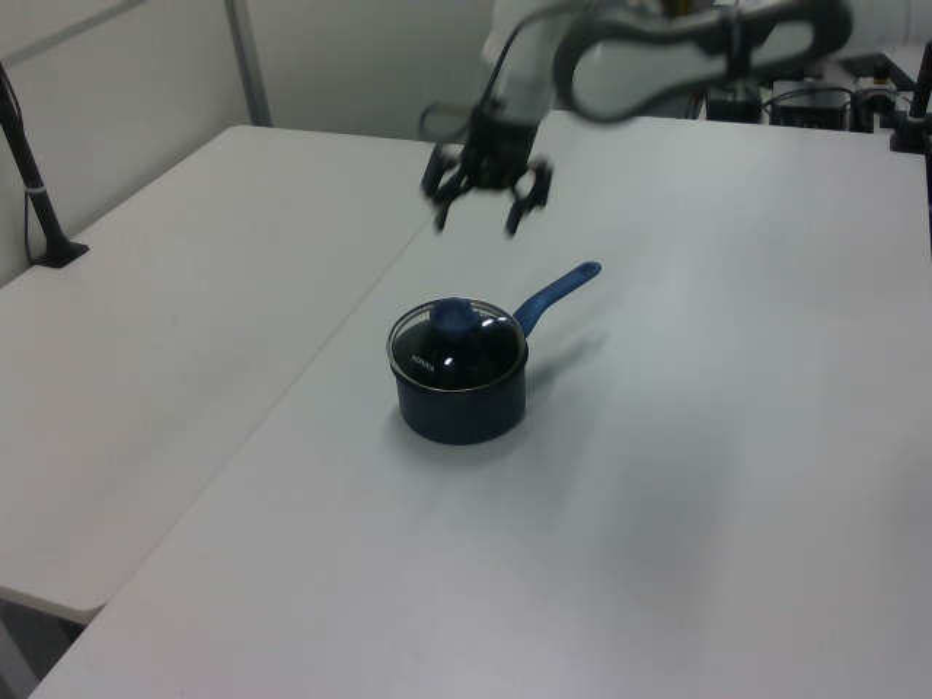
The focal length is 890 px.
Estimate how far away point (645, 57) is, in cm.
78.4
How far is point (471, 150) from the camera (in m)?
0.980
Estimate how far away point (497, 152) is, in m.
0.962
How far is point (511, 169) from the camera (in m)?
1.011
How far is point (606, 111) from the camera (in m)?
0.815
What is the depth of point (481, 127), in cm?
95.7
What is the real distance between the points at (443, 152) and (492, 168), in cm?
6.0
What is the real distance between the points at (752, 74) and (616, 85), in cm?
12.0
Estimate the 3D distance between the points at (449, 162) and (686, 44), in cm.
30.1
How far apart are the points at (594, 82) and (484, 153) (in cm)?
19.8
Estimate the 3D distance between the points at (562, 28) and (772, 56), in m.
0.206
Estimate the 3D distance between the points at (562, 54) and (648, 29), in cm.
8.0
